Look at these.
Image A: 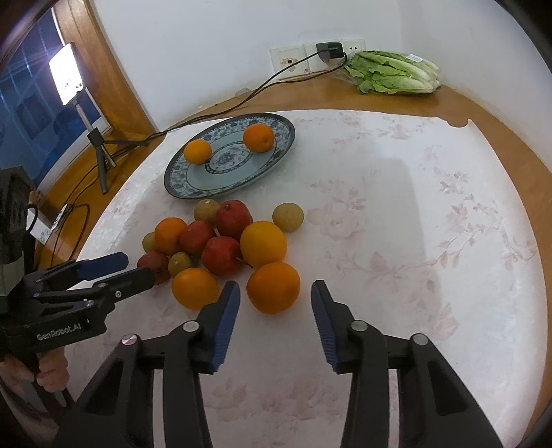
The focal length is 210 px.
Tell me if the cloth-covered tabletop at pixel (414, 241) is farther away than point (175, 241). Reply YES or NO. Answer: NO.
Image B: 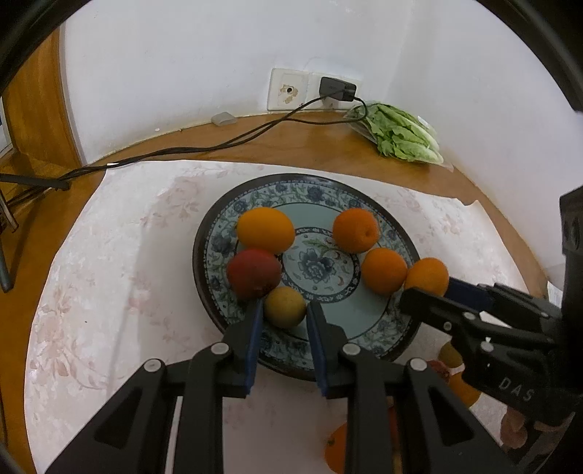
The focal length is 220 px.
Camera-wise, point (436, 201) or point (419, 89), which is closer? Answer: point (436, 201)
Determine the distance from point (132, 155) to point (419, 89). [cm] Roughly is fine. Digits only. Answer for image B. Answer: 69
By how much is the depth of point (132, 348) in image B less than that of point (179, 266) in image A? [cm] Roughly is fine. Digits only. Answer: 5
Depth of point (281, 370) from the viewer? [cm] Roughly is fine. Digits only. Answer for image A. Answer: 12
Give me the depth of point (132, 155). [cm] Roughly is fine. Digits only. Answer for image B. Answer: 24
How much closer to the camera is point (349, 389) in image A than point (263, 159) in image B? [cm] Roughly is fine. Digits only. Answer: 16
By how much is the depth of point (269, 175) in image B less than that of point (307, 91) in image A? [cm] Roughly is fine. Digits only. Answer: 16
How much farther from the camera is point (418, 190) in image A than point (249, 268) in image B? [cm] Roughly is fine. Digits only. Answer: 4
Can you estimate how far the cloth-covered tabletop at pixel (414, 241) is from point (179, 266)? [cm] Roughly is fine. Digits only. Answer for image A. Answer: 19
